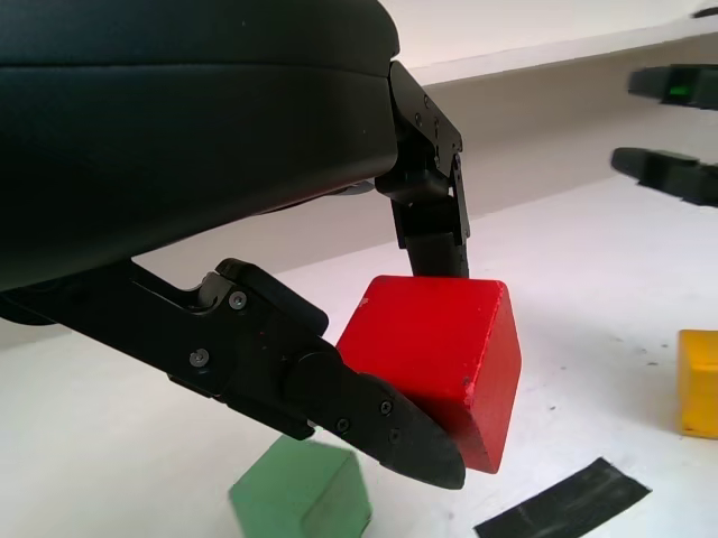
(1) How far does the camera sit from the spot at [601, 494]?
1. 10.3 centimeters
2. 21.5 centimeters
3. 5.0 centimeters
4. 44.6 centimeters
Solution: 2.
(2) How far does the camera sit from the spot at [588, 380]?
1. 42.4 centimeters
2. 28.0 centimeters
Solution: 2.
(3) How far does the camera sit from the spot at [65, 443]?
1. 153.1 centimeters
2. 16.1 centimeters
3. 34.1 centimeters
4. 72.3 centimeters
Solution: 3.
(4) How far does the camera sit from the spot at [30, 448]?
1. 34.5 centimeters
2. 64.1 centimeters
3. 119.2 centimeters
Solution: 1.
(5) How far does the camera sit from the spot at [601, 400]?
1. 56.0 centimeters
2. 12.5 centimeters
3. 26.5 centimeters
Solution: 3.
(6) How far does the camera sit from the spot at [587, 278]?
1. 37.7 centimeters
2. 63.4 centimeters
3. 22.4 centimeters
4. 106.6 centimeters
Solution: 1.
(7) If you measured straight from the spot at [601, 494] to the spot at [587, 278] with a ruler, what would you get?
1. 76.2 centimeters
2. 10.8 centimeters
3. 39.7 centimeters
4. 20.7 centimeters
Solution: 4.
